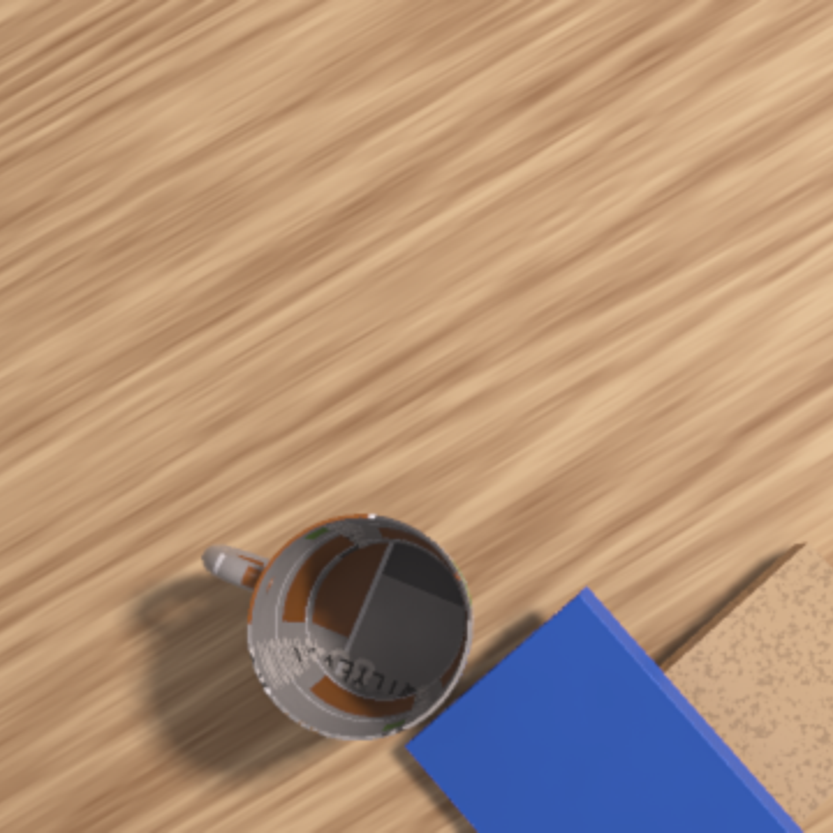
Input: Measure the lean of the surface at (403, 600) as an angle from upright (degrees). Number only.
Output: 90
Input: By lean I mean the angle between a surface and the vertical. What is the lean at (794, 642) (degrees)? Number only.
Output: 90
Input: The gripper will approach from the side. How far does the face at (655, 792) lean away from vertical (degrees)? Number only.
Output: 70
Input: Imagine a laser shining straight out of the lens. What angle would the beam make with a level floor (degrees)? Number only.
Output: 82
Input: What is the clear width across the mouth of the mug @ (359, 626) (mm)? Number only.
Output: 74
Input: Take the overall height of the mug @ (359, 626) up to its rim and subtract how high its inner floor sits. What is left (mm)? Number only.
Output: 95
